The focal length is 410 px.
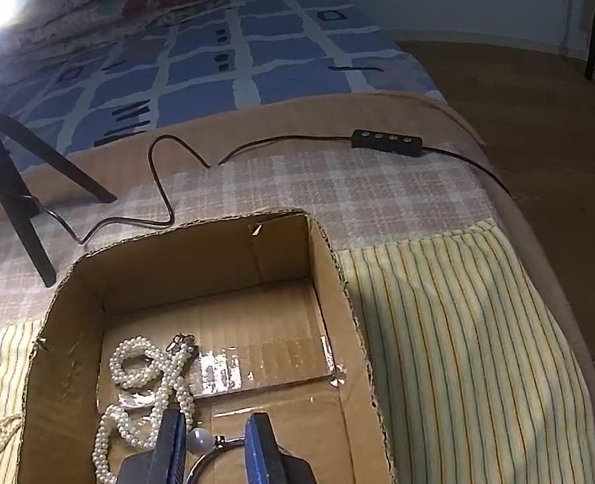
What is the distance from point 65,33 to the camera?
32.52 inches

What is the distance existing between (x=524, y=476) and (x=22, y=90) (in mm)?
1133

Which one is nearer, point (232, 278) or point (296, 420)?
point (296, 420)

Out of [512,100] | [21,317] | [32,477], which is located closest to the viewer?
[32,477]

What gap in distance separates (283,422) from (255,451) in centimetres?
13.0

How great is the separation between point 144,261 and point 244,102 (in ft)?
1.103

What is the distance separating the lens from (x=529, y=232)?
32.7 centimetres

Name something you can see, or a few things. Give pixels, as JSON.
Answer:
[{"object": "silver bangle", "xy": [206, 471]}, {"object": "white pearl necklace", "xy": [171, 371]}]

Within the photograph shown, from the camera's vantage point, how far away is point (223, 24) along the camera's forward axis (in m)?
0.810

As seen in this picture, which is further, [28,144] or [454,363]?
[28,144]

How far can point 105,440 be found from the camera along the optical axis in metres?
0.206

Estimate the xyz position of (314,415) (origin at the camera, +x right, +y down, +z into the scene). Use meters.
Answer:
(0.012, 0.097, 0.216)

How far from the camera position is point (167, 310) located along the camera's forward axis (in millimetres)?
273

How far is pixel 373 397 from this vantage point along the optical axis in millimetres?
164

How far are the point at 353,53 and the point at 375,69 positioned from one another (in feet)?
0.260

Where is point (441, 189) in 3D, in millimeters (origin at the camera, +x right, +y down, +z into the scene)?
(128, -49, 342)

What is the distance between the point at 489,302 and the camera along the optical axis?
0.254m

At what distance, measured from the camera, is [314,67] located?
57.9cm
